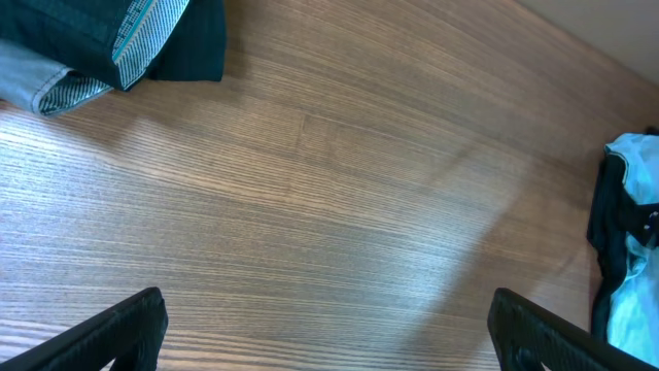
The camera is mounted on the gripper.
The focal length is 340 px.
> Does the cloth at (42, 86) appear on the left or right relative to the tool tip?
left
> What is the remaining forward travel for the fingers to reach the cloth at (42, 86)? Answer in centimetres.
13.2
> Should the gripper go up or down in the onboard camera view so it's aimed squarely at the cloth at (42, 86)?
up
